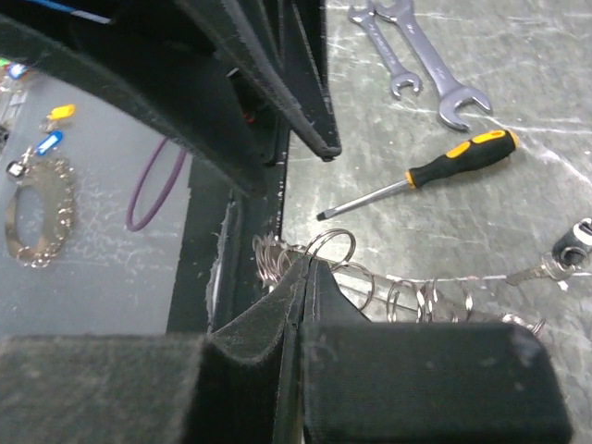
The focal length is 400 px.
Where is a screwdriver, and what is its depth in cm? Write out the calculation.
Pixel: (490, 147)
Edges: (325, 219), (515, 136)
Size in the image = √((515 − 325)² + (219 − 136)²) = 207 px
Actual size ≈ 19.3 cm
Distance from the camera = focal length × actual size / size in the image = 400 × 19.3 / 207 = 37.3 cm
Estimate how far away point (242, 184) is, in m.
0.176
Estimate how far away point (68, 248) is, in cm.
50.9
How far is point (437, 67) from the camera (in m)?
0.437
